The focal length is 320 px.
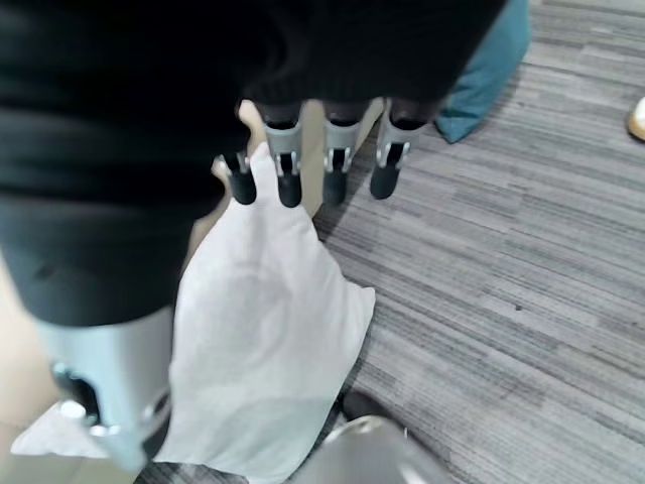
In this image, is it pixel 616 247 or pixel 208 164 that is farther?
pixel 616 247

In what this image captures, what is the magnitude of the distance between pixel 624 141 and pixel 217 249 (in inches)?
35.67

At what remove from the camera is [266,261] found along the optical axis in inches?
14.24

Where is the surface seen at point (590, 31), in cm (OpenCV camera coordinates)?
(77.5, -61.9, 85.4)

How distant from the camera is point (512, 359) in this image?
0.56m

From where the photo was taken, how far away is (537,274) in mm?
609

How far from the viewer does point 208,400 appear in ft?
1.05

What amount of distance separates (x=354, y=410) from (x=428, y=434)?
0.414 ft

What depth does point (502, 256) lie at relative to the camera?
63.8 cm

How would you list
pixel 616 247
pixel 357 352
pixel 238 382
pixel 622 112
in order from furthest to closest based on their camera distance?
pixel 622 112 → pixel 616 247 → pixel 357 352 → pixel 238 382

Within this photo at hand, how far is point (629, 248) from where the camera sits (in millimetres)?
596

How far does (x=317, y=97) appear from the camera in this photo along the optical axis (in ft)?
0.24

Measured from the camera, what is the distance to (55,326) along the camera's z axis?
60mm

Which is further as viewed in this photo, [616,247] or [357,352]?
[616,247]

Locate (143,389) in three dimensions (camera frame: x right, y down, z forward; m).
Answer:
(-0.037, 0.030, 0.073)

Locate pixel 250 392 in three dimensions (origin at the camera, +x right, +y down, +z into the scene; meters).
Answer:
(-0.063, 0.149, 0.352)

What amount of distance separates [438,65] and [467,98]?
2.643 feet

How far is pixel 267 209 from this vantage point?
0.38 meters

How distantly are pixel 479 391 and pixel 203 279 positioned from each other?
1.643ft

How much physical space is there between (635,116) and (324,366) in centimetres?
86.7

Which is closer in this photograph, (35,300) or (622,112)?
(35,300)

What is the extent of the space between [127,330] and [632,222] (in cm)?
87.4

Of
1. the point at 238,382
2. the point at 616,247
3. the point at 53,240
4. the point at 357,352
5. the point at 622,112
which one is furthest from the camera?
the point at 622,112
